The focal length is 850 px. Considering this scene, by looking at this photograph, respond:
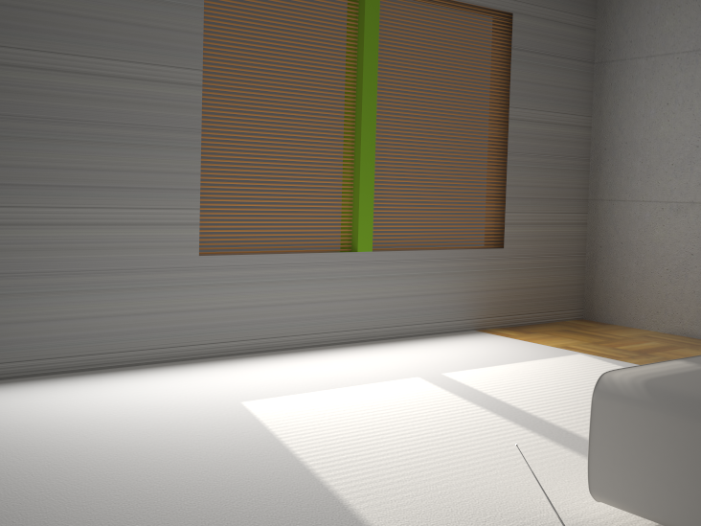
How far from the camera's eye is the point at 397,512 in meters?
2.96

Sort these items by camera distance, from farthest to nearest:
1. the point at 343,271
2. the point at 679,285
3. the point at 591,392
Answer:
the point at 679,285 → the point at 343,271 → the point at 591,392

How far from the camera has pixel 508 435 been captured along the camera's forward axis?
394cm

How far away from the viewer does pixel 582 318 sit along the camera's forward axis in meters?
7.75

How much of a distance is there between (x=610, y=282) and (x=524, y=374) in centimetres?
258

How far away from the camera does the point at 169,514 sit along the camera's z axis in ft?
9.43

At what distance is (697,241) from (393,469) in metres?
4.43

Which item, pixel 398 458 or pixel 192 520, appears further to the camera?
pixel 398 458

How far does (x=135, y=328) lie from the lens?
203 inches

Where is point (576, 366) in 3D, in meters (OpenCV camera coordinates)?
(1.48, 0.68, 5.58)

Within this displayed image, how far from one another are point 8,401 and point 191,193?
1700 millimetres

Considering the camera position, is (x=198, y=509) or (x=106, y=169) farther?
(x=106, y=169)

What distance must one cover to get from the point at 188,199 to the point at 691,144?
13.5 feet

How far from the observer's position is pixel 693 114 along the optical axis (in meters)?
6.81

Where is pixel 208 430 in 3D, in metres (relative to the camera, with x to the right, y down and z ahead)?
(-0.65, 0.76, 3.86)

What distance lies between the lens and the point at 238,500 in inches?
119

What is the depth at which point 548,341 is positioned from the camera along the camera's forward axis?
651cm

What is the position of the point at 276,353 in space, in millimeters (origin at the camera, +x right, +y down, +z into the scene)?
(-500, 605, 5719)

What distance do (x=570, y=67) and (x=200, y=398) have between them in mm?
4654

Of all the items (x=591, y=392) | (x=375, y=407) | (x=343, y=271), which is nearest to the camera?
(x=375, y=407)

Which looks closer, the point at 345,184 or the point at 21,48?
the point at 21,48

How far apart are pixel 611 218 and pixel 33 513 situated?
19.2 feet

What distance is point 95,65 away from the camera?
191 inches
